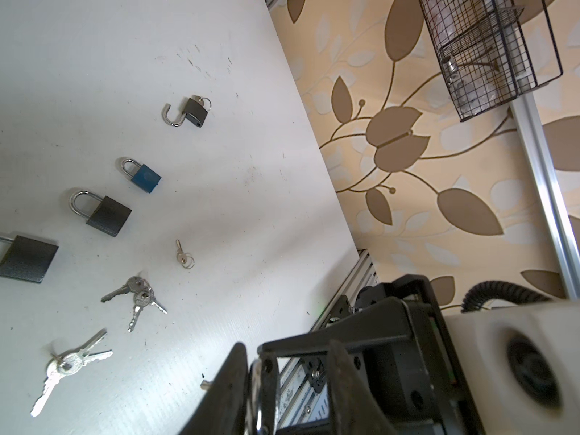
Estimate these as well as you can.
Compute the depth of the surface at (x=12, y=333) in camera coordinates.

That's 7.7 inches.

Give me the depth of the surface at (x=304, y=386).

Looks like 16.3 inches.

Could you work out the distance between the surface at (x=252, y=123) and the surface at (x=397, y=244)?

Around 19.8 inches, point to point.

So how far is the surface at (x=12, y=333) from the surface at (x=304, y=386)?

Just about 14.9 inches.

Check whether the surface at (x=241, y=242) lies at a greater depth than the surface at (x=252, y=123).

No.

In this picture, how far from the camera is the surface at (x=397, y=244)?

About 27.3 inches.

